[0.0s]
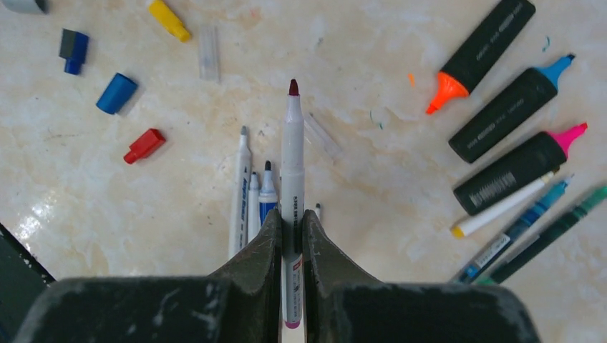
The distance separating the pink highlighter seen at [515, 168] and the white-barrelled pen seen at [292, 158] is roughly 7.3 inches.
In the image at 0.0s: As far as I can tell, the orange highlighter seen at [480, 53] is 8.3 inches from the camera.
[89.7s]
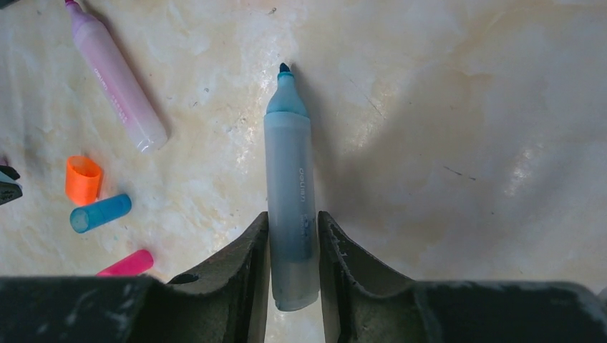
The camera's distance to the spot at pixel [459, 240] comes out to 5.0 inches.
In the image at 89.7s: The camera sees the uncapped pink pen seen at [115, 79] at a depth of 6.9 inches.
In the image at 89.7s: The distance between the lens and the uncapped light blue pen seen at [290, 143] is 4.9 inches.
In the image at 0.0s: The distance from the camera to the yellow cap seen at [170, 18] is 9.1 inches.
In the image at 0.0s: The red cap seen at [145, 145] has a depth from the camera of 9.5 inches.
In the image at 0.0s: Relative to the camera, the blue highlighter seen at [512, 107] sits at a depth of 8.4 inches.
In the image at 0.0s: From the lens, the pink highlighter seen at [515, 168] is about 8.5 inches away.
